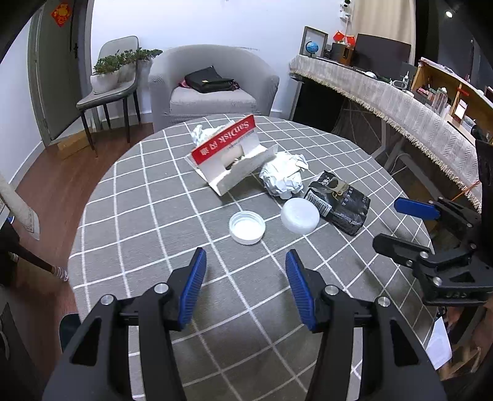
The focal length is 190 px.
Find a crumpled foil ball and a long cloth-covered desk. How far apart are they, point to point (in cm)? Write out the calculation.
Crumpled foil ball: at (283, 177), depth ≈ 18.3 cm
Long cloth-covered desk: at (385, 95), depth ≈ 60.4 cm
Difference across the image ≈ 80.1 cm
Depth difference = 60.4 - 18.3 = 42.1 cm
Straight-line distance = √(difference across the image² + depth difference²) = √(80.1² + 42.1²) = 90.5 cm
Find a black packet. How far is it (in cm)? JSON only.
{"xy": [339, 203], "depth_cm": 17.9}
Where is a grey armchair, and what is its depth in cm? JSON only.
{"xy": [212, 104], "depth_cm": 89.2}
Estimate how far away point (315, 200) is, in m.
0.186
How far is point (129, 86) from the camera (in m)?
0.872
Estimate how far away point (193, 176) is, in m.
0.211
